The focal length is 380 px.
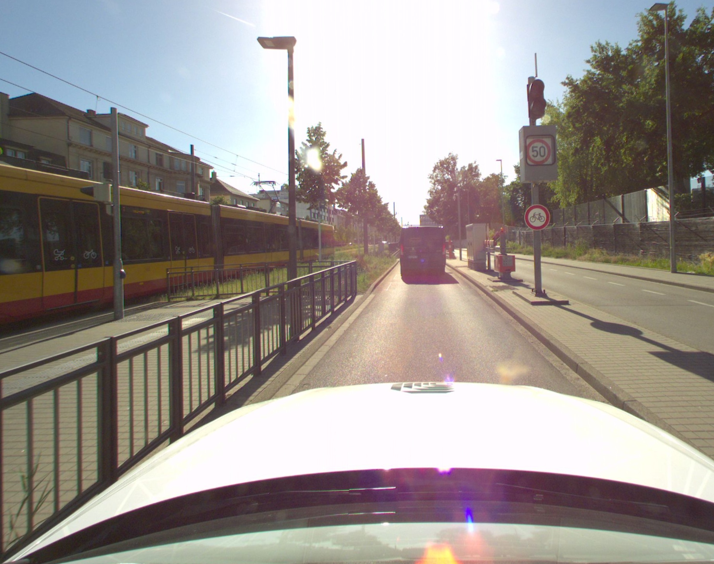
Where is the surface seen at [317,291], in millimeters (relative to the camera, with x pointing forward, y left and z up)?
(6908, 627, -140)

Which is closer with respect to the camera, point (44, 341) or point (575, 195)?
point (44, 341)

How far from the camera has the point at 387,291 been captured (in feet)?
36.4

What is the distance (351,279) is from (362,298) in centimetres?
77

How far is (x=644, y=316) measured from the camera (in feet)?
21.4

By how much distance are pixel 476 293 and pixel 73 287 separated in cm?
965

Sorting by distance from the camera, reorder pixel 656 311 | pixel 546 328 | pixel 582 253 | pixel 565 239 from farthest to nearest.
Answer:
1. pixel 565 239
2. pixel 582 253
3. pixel 656 311
4. pixel 546 328

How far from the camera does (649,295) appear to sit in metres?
8.82

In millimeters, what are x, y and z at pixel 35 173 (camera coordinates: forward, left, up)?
(8866, 6565, 2291)

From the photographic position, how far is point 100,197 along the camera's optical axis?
29.0ft

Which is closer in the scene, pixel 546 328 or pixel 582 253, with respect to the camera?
pixel 546 328

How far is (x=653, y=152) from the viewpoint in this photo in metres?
20.4

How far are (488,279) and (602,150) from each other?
73.5 ft

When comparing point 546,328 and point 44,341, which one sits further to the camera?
point 44,341

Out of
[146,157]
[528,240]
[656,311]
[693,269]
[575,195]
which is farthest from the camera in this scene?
[146,157]

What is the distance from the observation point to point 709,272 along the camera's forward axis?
37.4 ft

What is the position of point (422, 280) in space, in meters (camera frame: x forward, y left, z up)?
(13.89, -2.53, 0.06)

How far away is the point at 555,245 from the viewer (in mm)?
28718

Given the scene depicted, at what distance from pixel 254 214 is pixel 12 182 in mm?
11291

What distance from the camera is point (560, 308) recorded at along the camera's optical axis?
6790 millimetres

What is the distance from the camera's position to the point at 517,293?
8669mm

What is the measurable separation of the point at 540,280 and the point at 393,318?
7925 mm

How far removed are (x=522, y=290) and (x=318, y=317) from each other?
5091 mm
